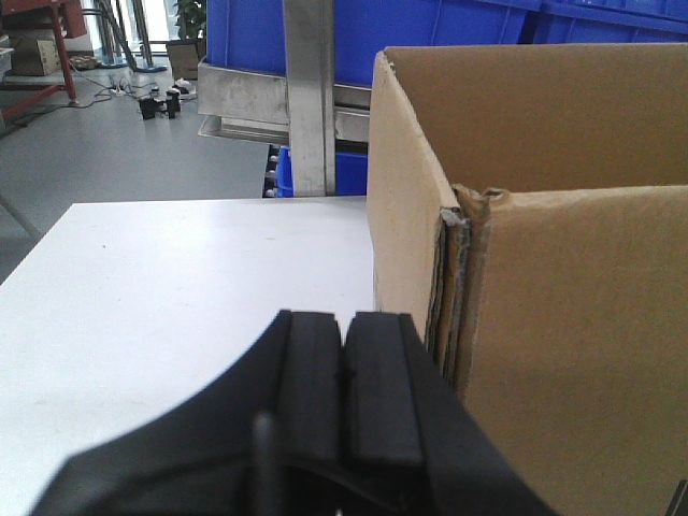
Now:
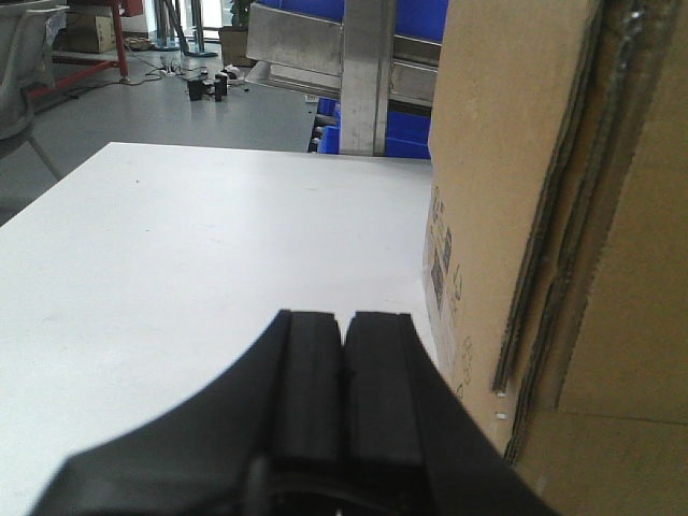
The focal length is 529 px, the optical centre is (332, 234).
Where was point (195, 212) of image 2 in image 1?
[162, 274]
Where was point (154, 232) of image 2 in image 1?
[126, 301]
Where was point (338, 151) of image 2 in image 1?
[292, 192]
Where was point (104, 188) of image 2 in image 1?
[73, 257]
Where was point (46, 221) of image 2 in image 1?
[22, 300]
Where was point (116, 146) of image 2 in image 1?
[79, 207]
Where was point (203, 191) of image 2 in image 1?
[168, 251]
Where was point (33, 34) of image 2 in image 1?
out of view
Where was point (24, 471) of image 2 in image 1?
out of view
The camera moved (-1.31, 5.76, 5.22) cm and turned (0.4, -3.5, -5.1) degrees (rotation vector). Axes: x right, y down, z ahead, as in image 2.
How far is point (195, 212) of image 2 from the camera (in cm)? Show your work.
In image 1: (162, 274)
Lens distortion: small
Without the rotation = (162, 274) rotated by (-0.4, 3.5, 5.1) degrees = (194, 263)
Parallax in y = 263 - 212 = 51 px
Pixels from centre = 263 - 234 = 29 px
Depth = (focal length * move down - pixels from centre * move ahead) / parallax = (529 * 5.76 - 29 * 5.22) / 51 = (3047.04 - 151.38) / 51 = 2895.66 / 51 = 56.8 cm
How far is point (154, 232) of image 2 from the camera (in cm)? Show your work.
In image 1: (126, 301)
Lens distortion: small
Without the rotation = (126, 301) rotated by (-0.4, 3.5, 5.1) degrees = (157, 286)
Parallax in y = 286 - 232 = 54 px
Pixels from centre = 286 - 234 = 52 px
Depth = (focal length * move down - pixels from centre * move ahead) / parallax = (529 * 5.76 - 52 * 5.22) / 54 = (3047.04 - 271.44) / 54 = 2775.6 / 54 = 51.4 cm
